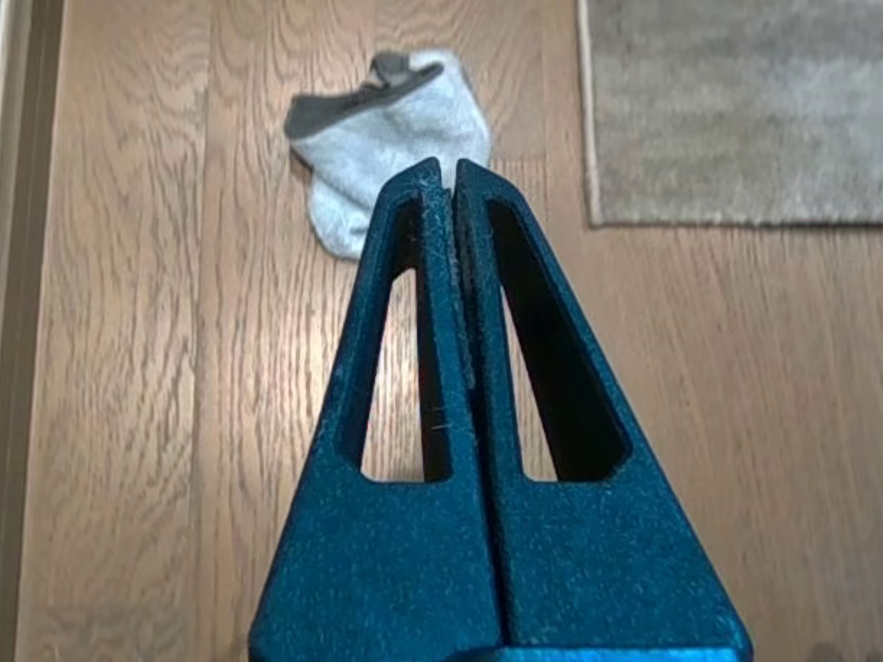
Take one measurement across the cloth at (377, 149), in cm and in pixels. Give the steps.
True size ~ 13.1 cm
Endpoints: (310, 186), (474, 98)
Size in the image = sqrt((474 - 310)**2 + (186 - 98)**2) = 186 px
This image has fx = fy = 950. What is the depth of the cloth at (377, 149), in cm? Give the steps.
Distance = focal length * true size / size in the image = 950 * 13.1 / 186 = 66.9 cm
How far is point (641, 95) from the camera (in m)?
0.696
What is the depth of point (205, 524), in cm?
65.5
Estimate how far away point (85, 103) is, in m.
0.710
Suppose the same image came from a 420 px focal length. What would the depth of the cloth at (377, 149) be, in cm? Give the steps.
Distance = focal length * true size / size in the image = 420 * 13.1 / 186 = 29.6 cm
